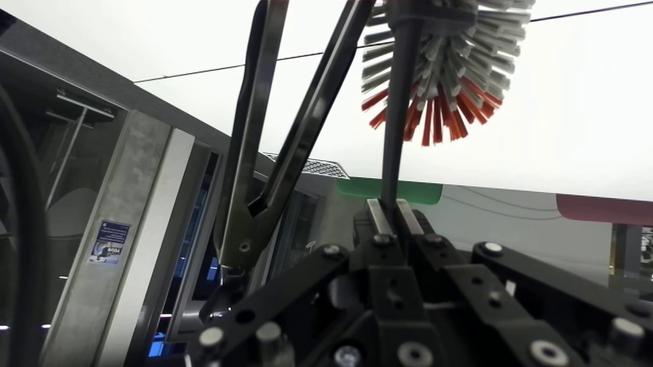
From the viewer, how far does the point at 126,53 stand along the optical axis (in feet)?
2.498

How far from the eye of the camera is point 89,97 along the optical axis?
382.4cm

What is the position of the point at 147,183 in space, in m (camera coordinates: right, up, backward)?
(-1.977, -0.007, -3.966)

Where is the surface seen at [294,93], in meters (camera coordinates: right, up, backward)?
(-0.059, 0.198, -0.771)

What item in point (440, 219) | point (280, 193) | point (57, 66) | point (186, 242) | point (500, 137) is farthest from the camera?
point (186, 242)

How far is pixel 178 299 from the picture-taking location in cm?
494.4

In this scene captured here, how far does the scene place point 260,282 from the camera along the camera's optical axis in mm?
6206

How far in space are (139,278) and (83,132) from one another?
215.7cm

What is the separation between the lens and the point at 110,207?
12.028 feet

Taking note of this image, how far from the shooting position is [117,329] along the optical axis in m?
3.799

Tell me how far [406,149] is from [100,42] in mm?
752

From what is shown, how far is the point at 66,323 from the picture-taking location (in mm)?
3426

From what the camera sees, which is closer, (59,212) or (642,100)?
(642,100)

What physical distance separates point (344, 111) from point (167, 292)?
14.745 ft

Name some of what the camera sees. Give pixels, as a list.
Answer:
- bristle brush (444, 67)
- thin dark rod (400, 102)

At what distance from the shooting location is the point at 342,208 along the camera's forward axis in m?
2.155

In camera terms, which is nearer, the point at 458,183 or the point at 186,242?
the point at 458,183

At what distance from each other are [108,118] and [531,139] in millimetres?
4737
